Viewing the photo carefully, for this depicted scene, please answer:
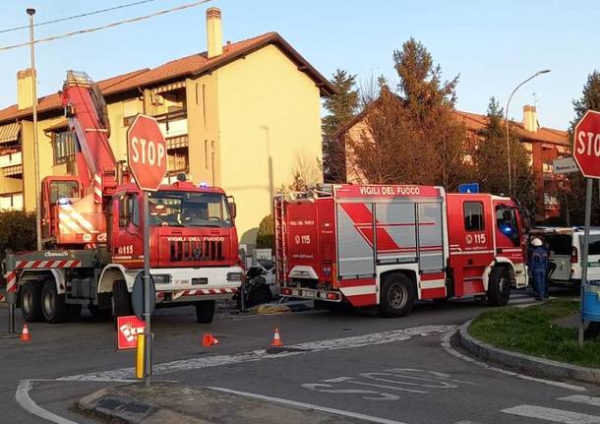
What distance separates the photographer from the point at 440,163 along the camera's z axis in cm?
3328

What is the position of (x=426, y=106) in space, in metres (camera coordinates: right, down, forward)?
(6.50, -5.42, 36.16)

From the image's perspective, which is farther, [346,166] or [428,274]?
[346,166]

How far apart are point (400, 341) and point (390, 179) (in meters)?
20.3

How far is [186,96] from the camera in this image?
119ft

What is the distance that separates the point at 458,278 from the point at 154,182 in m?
10.6

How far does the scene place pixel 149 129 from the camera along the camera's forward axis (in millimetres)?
7691

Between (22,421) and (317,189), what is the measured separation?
971cm

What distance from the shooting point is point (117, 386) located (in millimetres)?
7812

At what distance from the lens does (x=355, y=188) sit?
15.3 metres

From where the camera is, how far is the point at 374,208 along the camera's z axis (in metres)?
15.4

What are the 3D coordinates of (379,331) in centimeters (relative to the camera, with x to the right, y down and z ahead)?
(152, 229, 1349)

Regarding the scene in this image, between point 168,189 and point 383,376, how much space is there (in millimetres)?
6904

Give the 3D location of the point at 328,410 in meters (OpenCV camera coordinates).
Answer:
(0.27, 1.94, 6.88)

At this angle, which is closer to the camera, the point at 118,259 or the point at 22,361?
the point at 22,361

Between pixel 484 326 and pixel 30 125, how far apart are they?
4095cm

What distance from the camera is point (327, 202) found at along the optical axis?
49.8 feet

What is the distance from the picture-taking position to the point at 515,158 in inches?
1576

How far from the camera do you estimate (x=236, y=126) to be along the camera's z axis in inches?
1431

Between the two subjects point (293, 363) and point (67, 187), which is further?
point (67, 187)

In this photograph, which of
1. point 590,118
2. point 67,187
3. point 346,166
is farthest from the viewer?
point 346,166

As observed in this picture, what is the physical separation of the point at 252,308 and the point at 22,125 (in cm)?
3352

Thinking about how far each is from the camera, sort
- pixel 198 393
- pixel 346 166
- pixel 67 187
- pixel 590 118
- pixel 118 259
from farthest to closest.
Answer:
pixel 346 166, pixel 67 187, pixel 118 259, pixel 590 118, pixel 198 393
